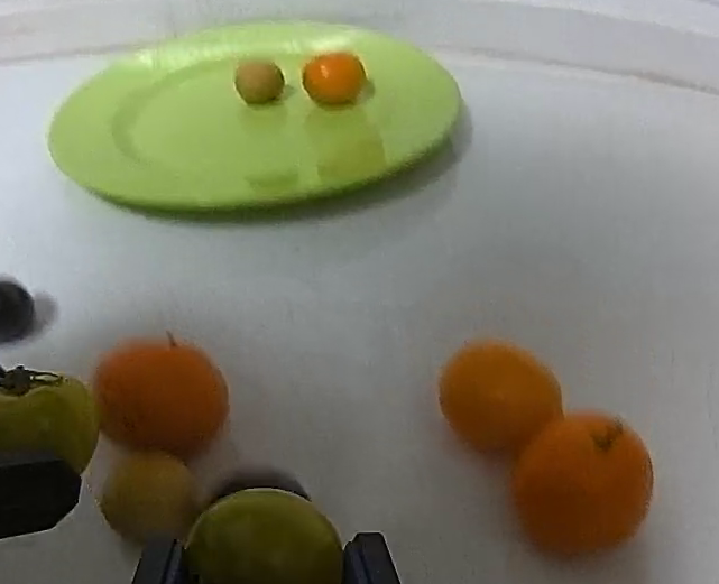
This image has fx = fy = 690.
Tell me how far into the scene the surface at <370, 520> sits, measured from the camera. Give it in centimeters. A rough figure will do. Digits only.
19
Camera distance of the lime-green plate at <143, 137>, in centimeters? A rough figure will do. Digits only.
35
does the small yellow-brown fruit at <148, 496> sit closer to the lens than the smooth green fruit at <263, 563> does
No.
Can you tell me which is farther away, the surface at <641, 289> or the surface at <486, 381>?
surface at <641, 289>
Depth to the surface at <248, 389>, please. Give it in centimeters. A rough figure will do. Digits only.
23
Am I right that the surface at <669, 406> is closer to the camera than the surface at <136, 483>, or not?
No.
